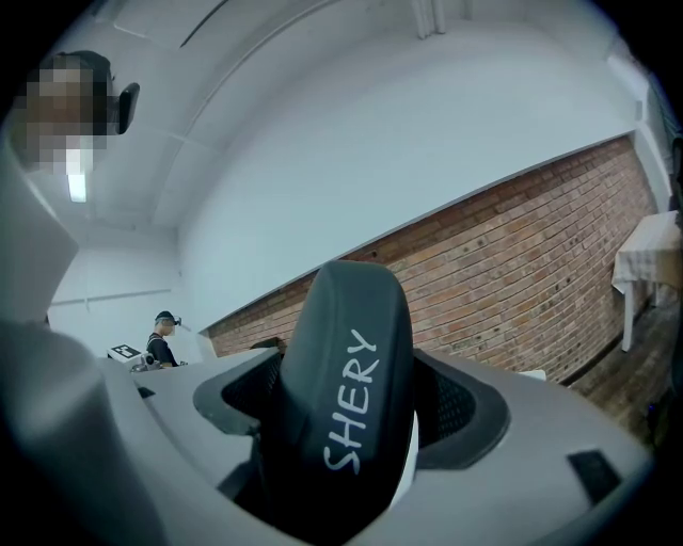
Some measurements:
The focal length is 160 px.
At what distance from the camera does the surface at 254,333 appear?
Roughly 54.2 in from the viewpoint.
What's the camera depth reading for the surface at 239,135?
About 47.0 in.
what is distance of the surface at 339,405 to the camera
Estimated at 2.5 in.
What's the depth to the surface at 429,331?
About 30.8 in from the camera.
